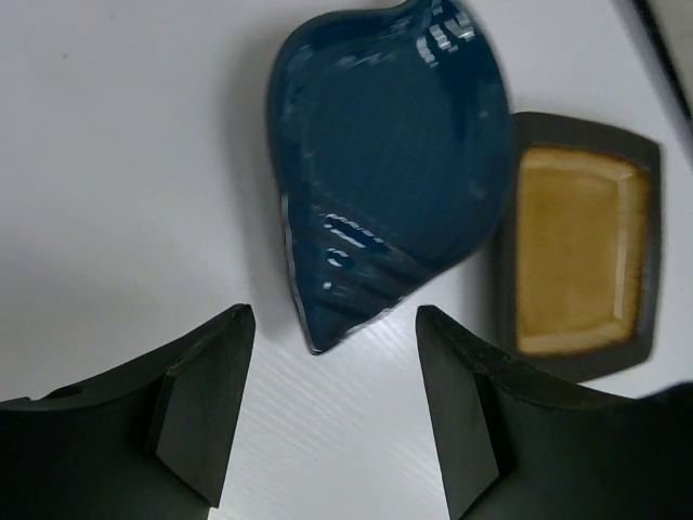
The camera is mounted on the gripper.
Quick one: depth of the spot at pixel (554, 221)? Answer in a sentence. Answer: Looking through the camera, the spot at pixel (554, 221) is about 0.321 meters away.
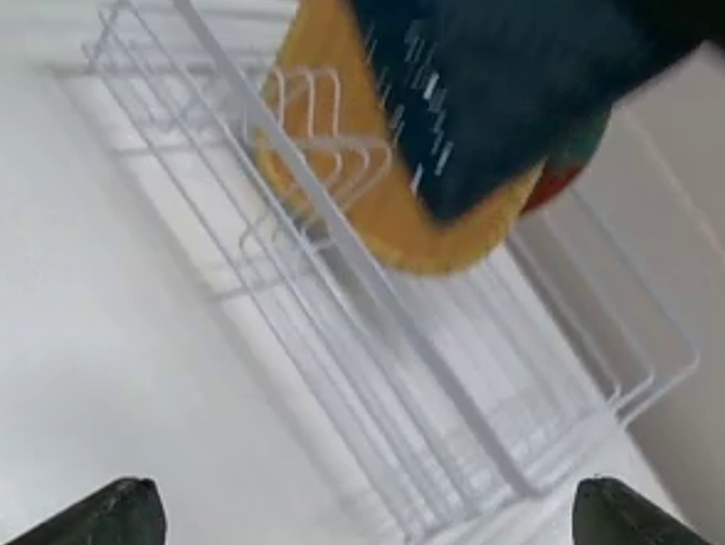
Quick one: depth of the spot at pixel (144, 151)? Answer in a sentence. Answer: Looking through the camera, the spot at pixel (144, 151) is about 0.631 meters away.
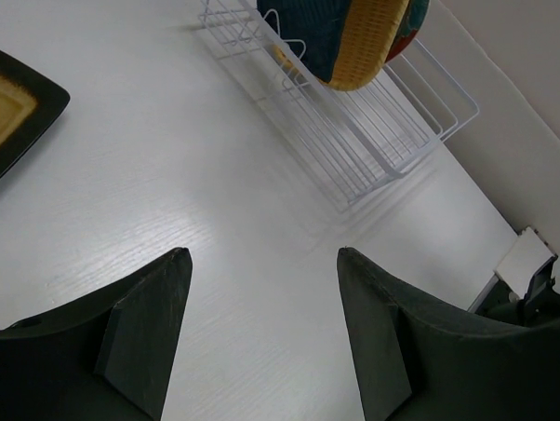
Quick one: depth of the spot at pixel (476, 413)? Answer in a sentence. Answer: Looking through the camera, the spot at pixel (476, 413) is about 0.054 meters away.
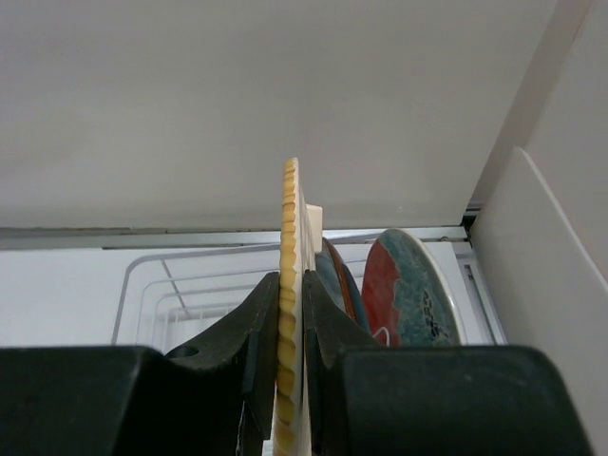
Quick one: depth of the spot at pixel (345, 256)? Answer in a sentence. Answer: Looking through the camera, the spot at pixel (345, 256) is about 0.525 meters away.
